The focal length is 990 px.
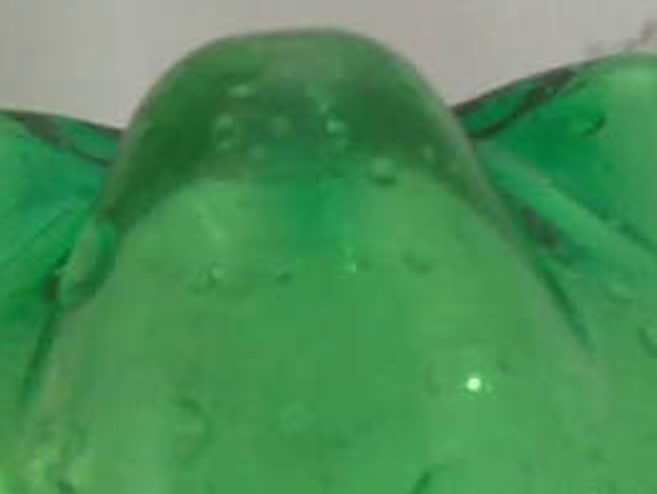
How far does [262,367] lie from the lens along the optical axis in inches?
2.40

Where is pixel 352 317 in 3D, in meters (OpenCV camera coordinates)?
(0.002, 0.004, 0.062)

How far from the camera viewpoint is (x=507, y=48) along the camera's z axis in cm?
12.9

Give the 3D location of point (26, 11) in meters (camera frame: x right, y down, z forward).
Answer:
(-0.045, -0.035, 0.149)

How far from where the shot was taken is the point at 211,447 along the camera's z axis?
5.9 centimetres

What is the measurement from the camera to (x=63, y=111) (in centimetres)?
14.6

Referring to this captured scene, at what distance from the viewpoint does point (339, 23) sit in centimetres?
13.6

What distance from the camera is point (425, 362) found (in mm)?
61

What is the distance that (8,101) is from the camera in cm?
14.9

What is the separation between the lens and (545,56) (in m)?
0.128

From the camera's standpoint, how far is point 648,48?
12.5cm
